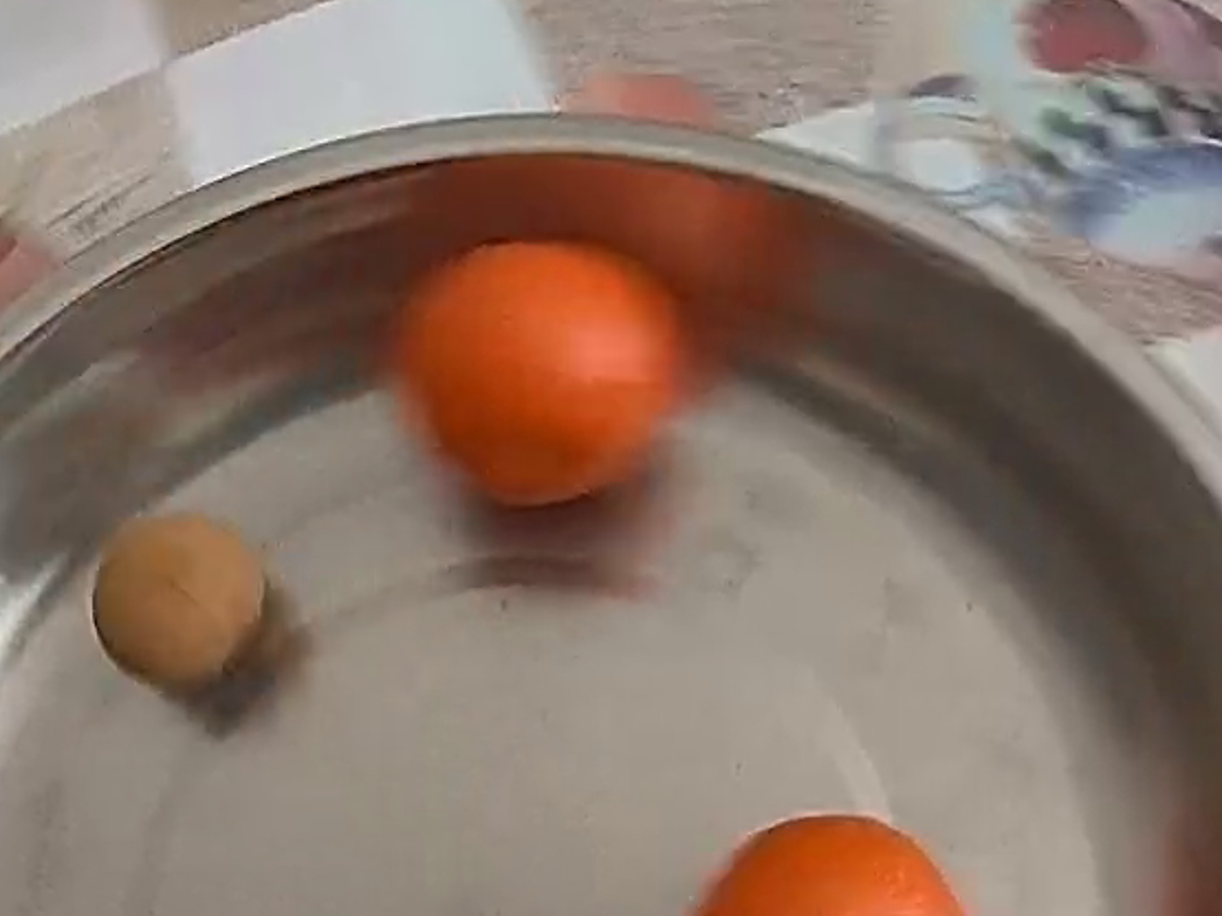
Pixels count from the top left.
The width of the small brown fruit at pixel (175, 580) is 1in.
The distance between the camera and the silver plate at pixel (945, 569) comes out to 8in.
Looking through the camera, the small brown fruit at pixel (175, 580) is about 8in away.
